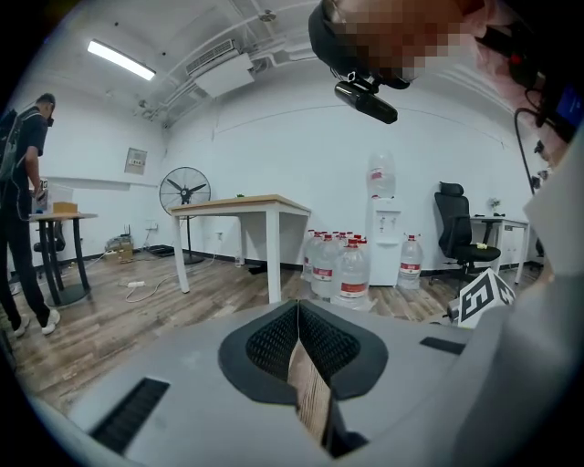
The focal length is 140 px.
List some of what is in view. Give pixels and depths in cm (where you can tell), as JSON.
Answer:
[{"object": "fan", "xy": [184, 192], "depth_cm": 161.5}, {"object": "office chair", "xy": [458, 240]}]

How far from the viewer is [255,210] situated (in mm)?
670

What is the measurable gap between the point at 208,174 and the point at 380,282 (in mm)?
2701

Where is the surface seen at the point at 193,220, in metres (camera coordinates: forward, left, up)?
(2.052, 1.752, 0.223)

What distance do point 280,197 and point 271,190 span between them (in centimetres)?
108.4

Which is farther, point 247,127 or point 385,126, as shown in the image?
point 247,127

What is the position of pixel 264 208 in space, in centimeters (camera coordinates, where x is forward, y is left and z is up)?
(65.0, 15.4, 12.0)

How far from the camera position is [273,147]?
5.211ft

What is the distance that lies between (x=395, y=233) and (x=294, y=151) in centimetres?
141.5

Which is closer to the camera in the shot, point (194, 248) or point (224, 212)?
point (224, 212)

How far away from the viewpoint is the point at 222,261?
6.332 feet

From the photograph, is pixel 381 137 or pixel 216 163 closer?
pixel 381 137

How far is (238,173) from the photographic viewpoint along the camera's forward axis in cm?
174.6

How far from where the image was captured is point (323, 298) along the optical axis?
1.035 metres

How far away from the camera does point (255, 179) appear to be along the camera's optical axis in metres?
1.689

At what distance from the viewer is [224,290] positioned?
3.614ft

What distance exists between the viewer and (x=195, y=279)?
4.085ft

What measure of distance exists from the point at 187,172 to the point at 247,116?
3.992ft
